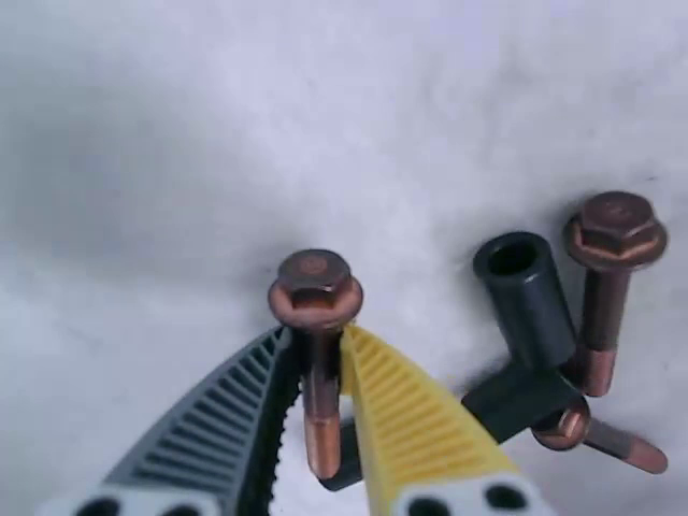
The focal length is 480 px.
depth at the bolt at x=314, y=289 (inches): 4
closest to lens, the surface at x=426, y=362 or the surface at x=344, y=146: surface at x=344, y=146
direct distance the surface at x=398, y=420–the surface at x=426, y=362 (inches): 2
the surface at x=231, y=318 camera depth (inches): 5
